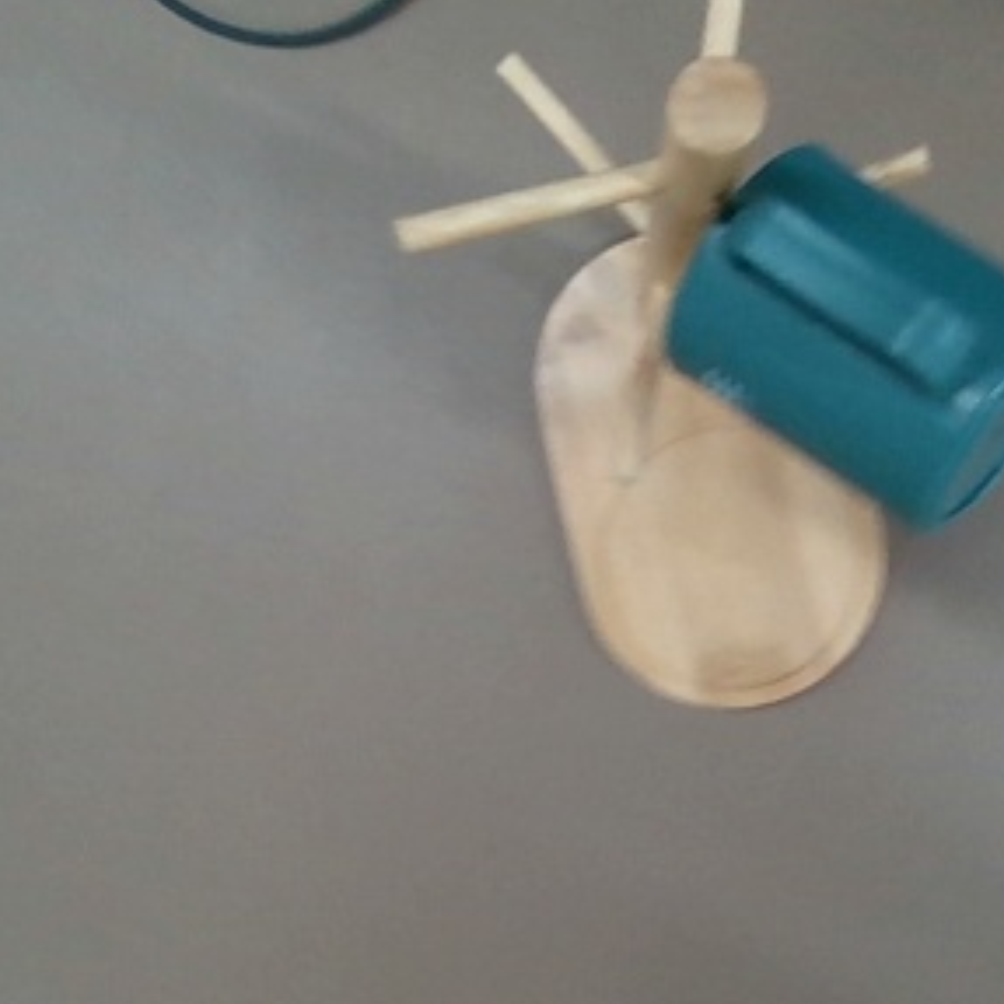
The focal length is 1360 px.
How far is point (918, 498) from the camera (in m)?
0.396
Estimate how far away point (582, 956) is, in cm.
64.4
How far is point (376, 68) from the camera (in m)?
0.615
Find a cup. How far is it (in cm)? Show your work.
Pixel: (869, 327)
Opposite edges: (795, 444), (940, 229)
Span in pixels = sqrt((940 - 795)^2 + (444 - 229)^2) = 259 px
Actual span ≈ 7.2 cm
Depth = focal length * actual span / span in pixels = 1360 * 7.2 / 259 = 37.8 cm
